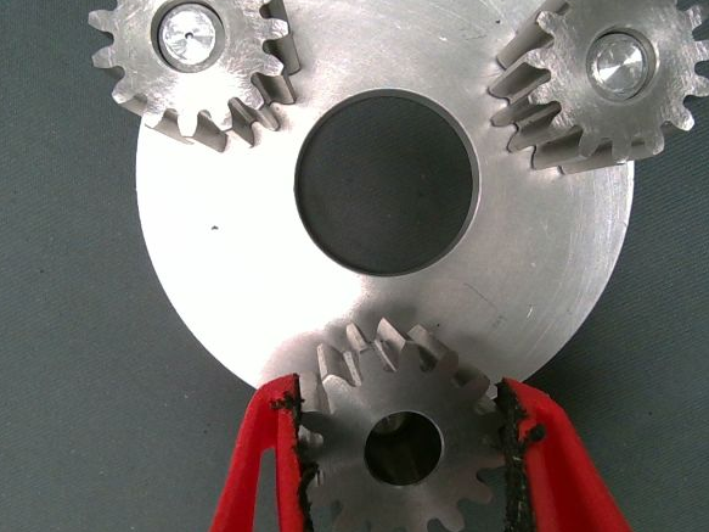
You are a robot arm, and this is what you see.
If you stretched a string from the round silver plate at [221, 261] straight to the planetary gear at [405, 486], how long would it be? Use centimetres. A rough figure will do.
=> Approximately 7 cm.
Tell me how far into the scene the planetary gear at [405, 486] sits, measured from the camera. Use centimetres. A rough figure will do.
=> Approximately 9 cm.
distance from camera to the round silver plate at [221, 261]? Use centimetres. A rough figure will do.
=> Approximately 13 cm.
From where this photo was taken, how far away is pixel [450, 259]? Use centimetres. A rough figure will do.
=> Approximately 13 cm.
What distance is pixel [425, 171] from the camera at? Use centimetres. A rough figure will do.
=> Approximately 13 cm.
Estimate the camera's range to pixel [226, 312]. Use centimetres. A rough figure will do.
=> Approximately 13 cm.
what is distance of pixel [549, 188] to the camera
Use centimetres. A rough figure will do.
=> Approximately 13 cm.
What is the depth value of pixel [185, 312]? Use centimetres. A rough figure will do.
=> Approximately 13 cm.
